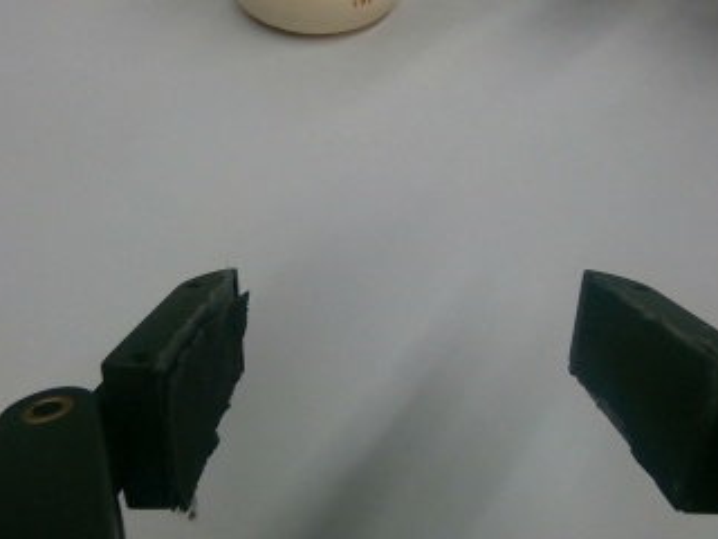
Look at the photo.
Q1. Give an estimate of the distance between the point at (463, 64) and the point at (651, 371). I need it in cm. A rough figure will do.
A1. 23 cm

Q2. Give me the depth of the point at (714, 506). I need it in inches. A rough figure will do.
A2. 3 in

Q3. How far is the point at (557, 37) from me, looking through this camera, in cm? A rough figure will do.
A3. 29 cm

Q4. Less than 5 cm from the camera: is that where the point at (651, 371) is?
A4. no

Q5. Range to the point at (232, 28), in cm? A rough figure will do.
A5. 28 cm

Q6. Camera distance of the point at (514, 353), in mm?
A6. 179 mm

